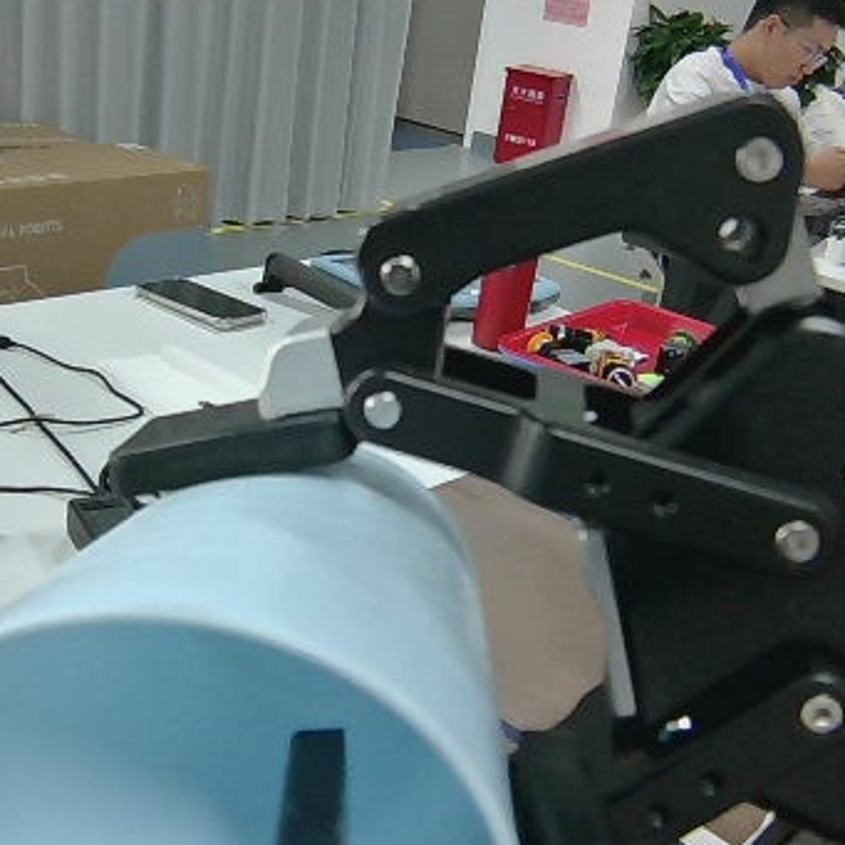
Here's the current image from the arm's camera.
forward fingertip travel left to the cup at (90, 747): 1.0 cm.
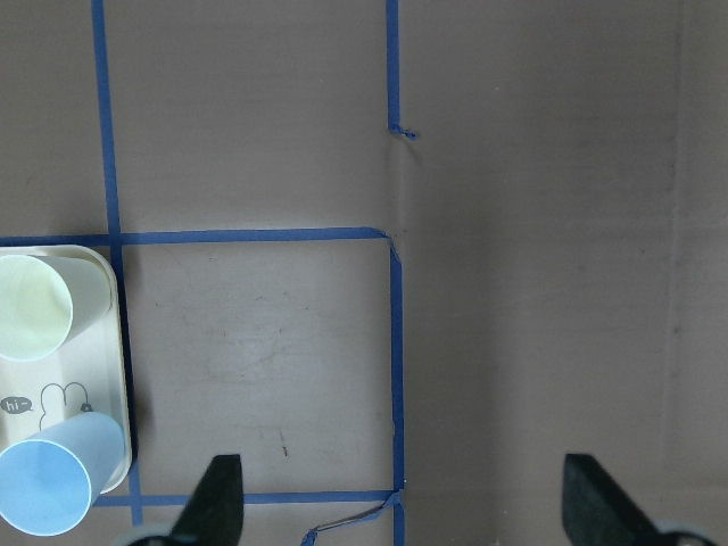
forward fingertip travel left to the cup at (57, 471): 27.4 cm.
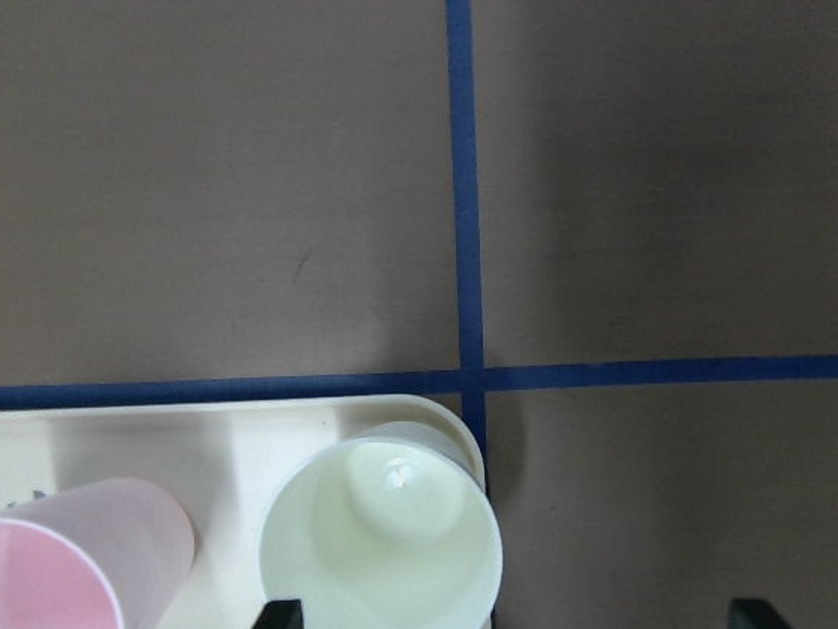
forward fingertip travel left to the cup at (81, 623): 11.1 cm.
